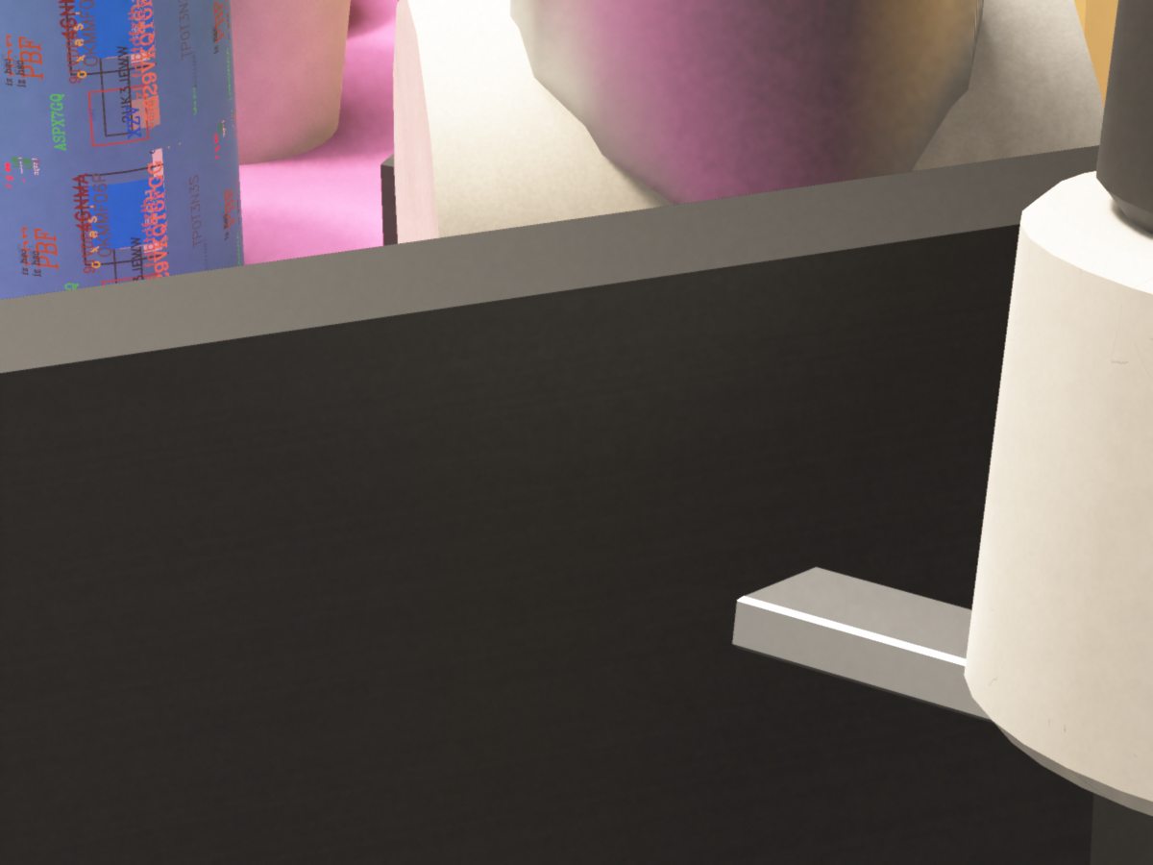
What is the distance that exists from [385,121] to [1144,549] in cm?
74.4

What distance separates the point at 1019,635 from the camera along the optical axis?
1.144ft

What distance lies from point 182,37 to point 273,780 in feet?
1.58

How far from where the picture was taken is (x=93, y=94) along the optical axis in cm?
89.1

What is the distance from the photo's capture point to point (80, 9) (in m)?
0.88

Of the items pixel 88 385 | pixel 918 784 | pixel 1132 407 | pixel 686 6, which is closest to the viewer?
pixel 1132 407

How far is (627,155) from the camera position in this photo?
60.2cm

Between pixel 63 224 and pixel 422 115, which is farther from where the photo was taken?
pixel 63 224

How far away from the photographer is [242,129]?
102.5 centimetres

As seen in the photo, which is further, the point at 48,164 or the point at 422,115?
the point at 48,164

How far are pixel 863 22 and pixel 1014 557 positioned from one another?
0.814 feet

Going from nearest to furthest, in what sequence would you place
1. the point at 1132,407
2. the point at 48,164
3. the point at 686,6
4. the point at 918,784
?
the point at 1132,407, the point at 918,784, the point at 686,6, the point at 48,164

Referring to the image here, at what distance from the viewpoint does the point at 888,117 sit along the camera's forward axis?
598 millimetres

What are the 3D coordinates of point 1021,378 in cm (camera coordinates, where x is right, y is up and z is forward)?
(4.3, 0.5, 34.9)

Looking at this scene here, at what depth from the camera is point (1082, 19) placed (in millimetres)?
1298

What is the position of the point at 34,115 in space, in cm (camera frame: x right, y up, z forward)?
(-13.5, 7.9, 89.4)

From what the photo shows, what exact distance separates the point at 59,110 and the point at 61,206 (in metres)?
0.03

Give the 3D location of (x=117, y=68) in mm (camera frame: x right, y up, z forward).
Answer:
(-113, 90, 890)

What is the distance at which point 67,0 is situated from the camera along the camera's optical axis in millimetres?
879

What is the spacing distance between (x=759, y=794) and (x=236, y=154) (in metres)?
0.50

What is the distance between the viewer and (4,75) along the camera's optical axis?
2.924 ft

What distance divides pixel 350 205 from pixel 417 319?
0.59m

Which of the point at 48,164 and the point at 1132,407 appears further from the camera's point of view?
the point at 48,164
